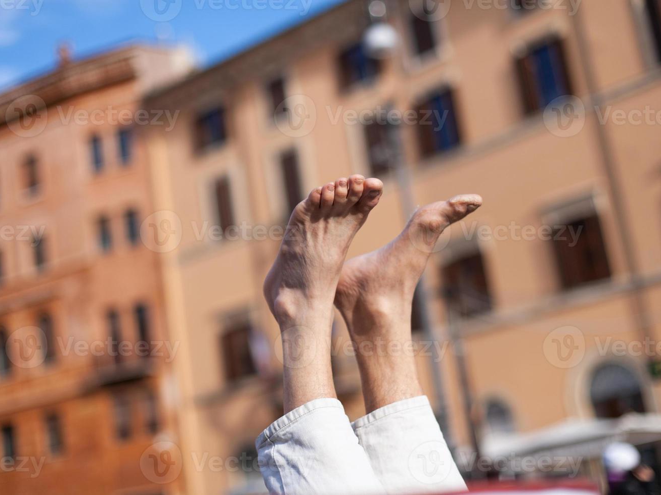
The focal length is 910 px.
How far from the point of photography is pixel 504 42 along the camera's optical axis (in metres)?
17.2

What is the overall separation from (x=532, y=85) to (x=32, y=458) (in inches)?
652

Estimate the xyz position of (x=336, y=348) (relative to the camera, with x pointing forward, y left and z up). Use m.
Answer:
(18.81, -0.12, -2.10)

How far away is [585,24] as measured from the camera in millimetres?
16033

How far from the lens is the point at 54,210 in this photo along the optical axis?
2550 cm

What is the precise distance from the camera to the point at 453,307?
16704 millimetres

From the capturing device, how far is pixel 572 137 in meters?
16.0

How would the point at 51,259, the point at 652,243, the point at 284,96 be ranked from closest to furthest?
1. the point at 652,243
2. the point at 284,96
3. the point at 51,259

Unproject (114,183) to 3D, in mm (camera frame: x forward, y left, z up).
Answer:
(24123, 5768, 1705)

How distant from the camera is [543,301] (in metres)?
16.3

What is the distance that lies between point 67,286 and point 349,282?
23207 millimetres

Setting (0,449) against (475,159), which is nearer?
(475,159)

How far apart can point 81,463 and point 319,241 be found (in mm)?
22726

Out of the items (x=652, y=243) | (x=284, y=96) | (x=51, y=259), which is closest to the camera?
(x=652, y=243)

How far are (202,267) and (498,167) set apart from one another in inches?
325

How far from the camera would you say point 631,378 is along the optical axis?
598 inches

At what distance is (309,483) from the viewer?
2.13m

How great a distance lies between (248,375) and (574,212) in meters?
8.78

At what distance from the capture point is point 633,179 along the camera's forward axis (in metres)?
15.4

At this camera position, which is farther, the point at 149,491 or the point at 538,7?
the point at 149,491

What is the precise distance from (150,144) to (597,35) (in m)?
12.1

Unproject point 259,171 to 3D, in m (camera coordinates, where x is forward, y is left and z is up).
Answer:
(21.06, 1.65, 1.76)
